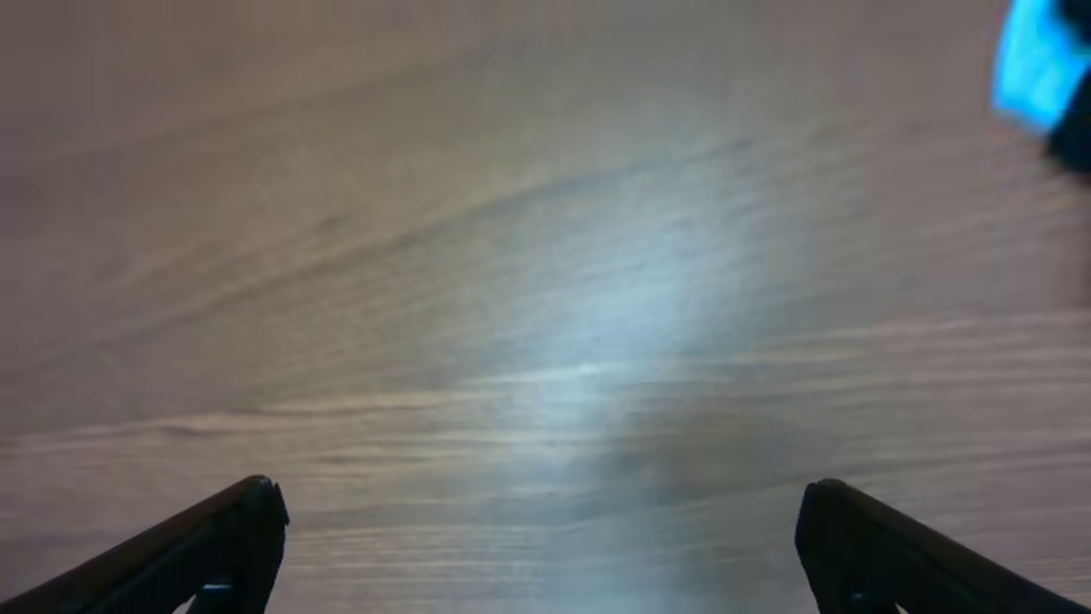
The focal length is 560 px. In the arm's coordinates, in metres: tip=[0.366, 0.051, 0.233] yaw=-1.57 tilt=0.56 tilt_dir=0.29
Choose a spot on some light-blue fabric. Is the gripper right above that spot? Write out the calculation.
Light-blue fabric: pixel (1044, 62)
Spot straight below the gripper: (613, 406)
Error right in the image ≈ 0.231 m
Error up in the image ≈ 0.187 m
Image right, in the arm's axes = (cos(yaw), sin(yaw)) = (cos(-1.57), sin(-1.57)) = (0.001, -1.000)
Image up, in the arm's axes = (-sin(yaw), cos(yaw)) = (1.000, 0.001)
Move = error right × image right + error up × image up = 0.231 × (0.001, -1.000) + 0.187 × (1.000, 0.001) = (0.187, -0.231) m
New position = tip + move = (0.366, 0.051) + (0.187, -0.231) = (0.553, -0.180) m
Distance to move = √(0.187² + (-0.231)²) = 0.297 m
Lined up (within 0.02 m)? 0.297 ≥ 0.02, so no
